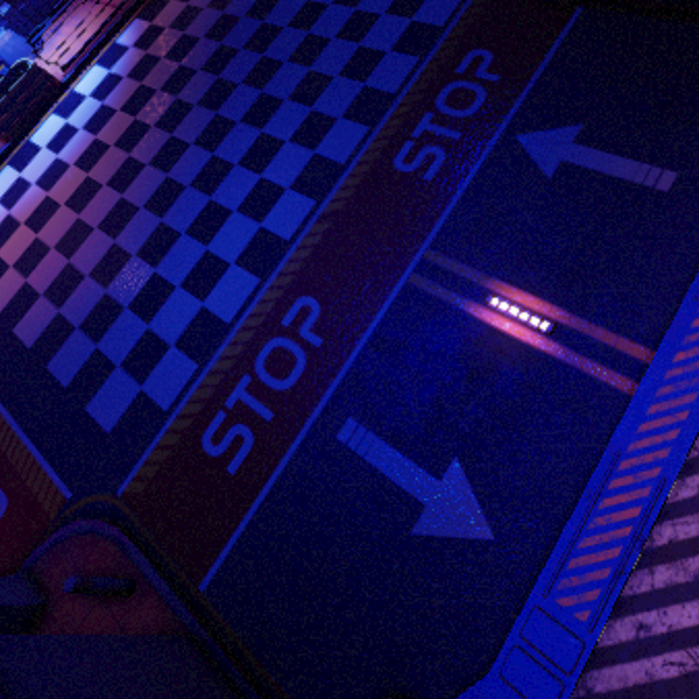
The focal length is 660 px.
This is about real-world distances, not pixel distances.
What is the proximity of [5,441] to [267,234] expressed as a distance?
6482 millimetres

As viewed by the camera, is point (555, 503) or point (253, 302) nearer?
point (555, 503)

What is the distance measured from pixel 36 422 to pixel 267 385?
5.40 meters

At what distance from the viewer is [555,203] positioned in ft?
32.5

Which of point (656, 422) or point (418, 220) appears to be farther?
point (418, 220)

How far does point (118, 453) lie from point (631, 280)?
927cm

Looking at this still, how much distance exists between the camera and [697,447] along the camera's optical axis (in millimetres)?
7742

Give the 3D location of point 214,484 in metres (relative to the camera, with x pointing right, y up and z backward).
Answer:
(-2.01, -2.00, -11.61)

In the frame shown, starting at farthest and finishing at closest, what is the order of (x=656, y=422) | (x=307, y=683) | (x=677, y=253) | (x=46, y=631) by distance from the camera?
(x=46, y=631)
(x=307, y=683)
(x=677, y=253)
(x=656, y=422)

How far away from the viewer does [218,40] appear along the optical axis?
16.9 m

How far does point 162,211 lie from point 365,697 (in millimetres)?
10377

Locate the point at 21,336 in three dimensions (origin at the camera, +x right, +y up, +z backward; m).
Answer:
(-6.86, 0.50, -15.97)

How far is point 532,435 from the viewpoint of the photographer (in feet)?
29.3

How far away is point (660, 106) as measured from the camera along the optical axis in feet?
30.9

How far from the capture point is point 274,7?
16.2 meters

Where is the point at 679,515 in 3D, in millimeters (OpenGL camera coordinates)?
(3875, -1931, -7659)

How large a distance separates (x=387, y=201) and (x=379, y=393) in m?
3.57

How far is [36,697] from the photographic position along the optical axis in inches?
307

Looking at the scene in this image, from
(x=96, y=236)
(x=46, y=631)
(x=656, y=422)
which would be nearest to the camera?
(x=656, y=422)

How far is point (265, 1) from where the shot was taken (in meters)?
16.5

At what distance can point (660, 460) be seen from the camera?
787 centimetres

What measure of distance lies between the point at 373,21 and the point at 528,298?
818 cm

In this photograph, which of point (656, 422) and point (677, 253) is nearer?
point (656, 422)
